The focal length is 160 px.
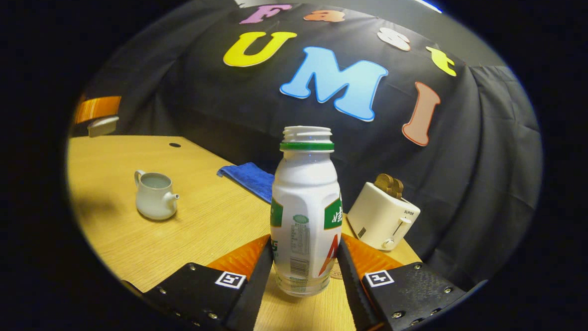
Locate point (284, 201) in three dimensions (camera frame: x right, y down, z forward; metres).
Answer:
(-0.006, 0.025, 0.096)

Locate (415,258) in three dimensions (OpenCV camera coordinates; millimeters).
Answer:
(357, 315, 287)

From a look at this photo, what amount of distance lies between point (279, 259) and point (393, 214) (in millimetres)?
295

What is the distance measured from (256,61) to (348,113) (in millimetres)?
458

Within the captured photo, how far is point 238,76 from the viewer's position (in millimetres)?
545

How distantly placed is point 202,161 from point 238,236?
0.412m

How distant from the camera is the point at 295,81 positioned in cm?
50.3

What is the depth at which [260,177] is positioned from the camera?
1.699 ft

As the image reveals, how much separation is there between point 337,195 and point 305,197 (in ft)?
0.079

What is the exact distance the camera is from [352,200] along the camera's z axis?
540mm

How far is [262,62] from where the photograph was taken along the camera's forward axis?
1.690ft

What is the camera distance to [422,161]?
46.9 cm

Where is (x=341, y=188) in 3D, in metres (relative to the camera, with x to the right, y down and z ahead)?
(0.170, 0.095, 0.541)

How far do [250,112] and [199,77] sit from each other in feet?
1.410

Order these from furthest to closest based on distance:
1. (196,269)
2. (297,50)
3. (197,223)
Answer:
(297,50), (197,223), (196,269)

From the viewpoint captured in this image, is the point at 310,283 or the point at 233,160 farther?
the point at 233,160

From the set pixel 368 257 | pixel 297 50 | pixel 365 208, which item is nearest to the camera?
pixel 368 257

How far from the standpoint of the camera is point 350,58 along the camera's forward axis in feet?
1.528

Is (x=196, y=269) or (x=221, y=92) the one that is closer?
(x=196, y=269)

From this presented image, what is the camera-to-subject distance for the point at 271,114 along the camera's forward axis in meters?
0.543

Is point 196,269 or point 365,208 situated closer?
point 196,269

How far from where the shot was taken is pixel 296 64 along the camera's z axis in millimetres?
495

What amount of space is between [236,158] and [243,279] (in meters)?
0.596
